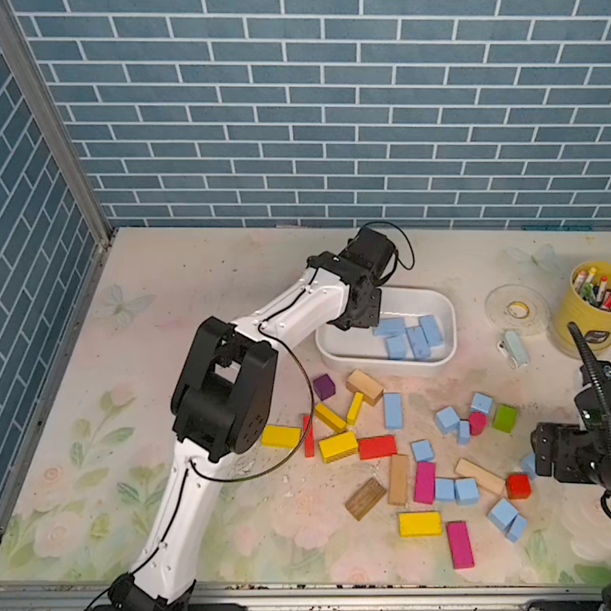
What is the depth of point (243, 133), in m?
1.08
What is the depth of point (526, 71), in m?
0.98
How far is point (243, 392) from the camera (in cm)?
58.6
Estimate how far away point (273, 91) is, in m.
1.01
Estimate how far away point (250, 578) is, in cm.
80.2
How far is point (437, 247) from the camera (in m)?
1.22
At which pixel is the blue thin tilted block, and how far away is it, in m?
(421, 349), 1.031 m
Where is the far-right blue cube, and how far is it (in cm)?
(397, 347), 102.9 cm
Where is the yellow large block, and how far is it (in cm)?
(334, 448), 89.8 cm
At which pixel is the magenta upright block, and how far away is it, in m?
(424, 474), 0.892 m
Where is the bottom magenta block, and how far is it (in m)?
(461, 548), 0.824 m
